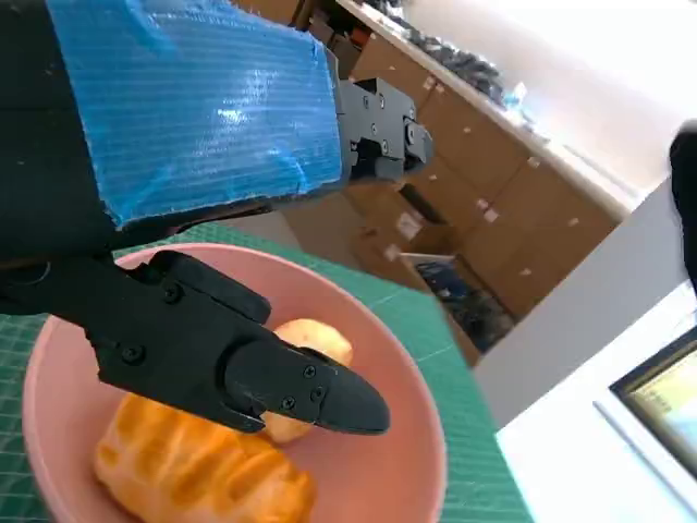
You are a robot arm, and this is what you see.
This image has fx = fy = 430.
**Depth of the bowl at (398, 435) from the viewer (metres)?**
0.235 m

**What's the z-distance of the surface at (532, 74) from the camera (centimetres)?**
189.2 cm

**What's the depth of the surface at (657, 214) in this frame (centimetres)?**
74.5 cm

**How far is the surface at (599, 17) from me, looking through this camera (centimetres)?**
166.7 cm

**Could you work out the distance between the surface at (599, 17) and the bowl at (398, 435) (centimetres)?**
203.0 cm

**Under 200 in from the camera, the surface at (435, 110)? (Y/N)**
Y

